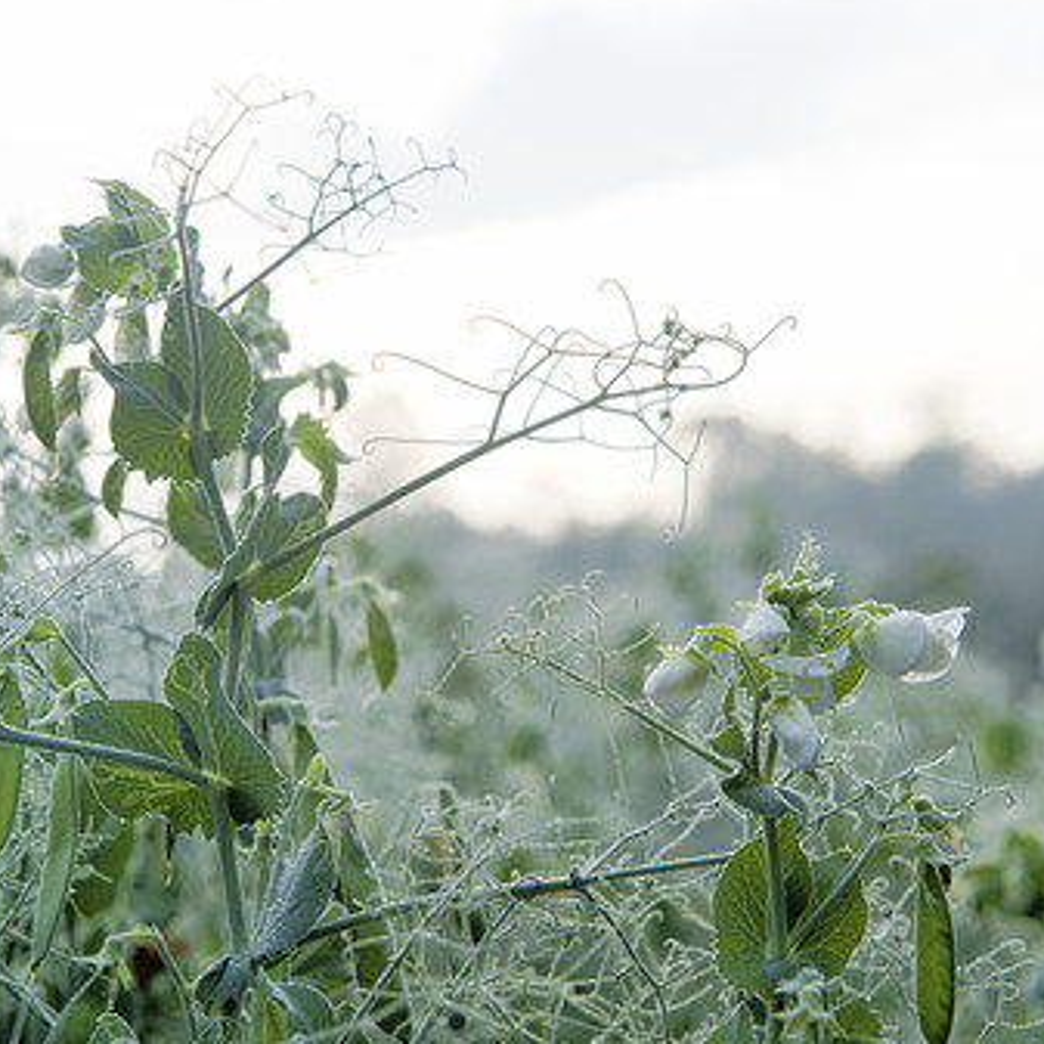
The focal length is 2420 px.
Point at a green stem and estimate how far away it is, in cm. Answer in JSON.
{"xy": [512, 893], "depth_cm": 73.2}
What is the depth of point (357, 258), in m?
0.76
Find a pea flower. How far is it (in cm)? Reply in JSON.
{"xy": [912, 642], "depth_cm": 67.8}
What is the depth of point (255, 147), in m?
0.74
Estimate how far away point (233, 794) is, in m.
0.72
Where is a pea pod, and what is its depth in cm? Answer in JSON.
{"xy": [57, 856], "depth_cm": 72.0}
